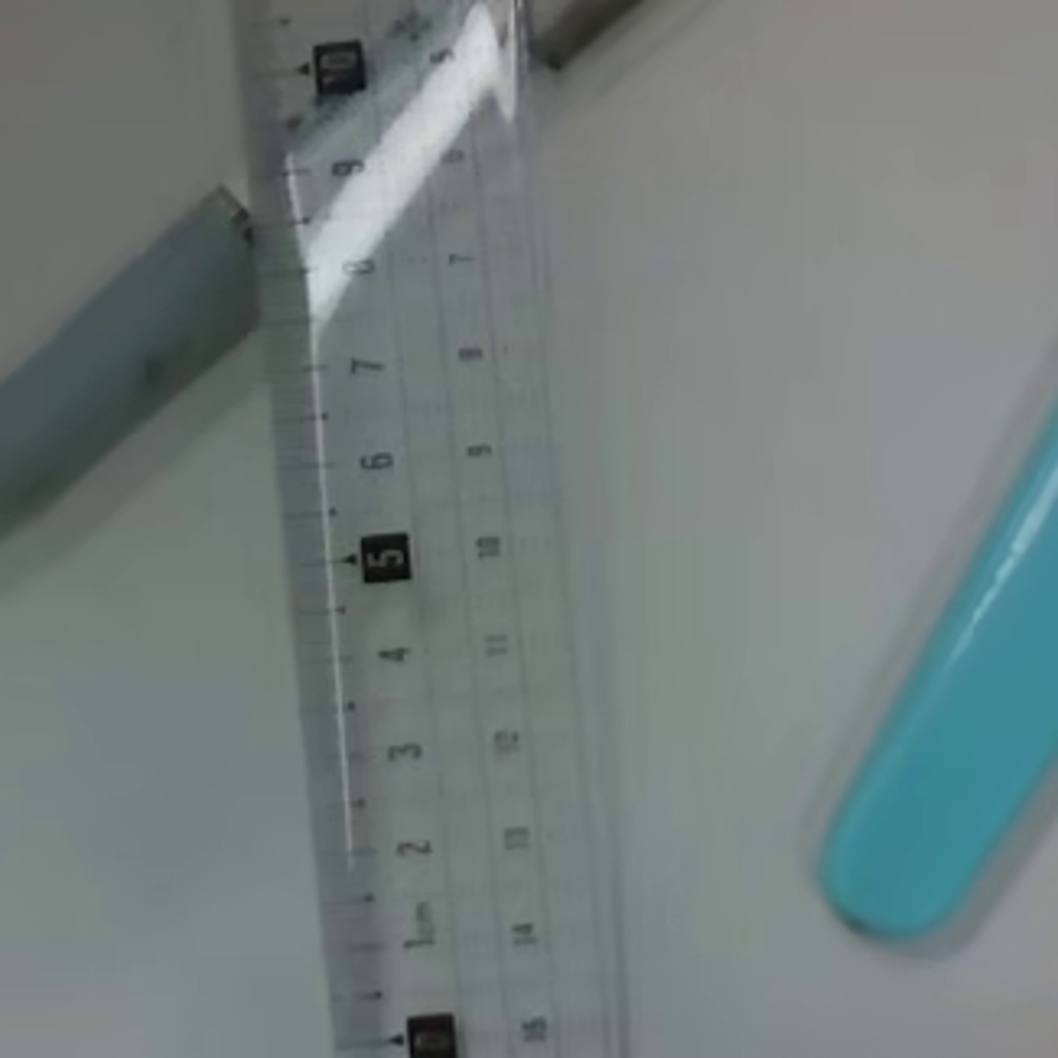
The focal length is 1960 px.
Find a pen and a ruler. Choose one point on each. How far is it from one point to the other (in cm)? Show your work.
Pen: pixel (69, 389), depth: about 20.4 cm
Ruler: pixel (434, 535), depth: about 20.4 cm
Offset across the image: about 4.1 cm
Depth offset = 20.4 - 20.4 = 0.0 cm
Total distance = sqrt(offset across the image^2 + depth offset^2) = sqrt(4.1^2 + 0.0^2) = 4.1 cm
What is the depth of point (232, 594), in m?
0.209
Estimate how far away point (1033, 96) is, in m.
0.202
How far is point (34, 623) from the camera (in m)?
0.211
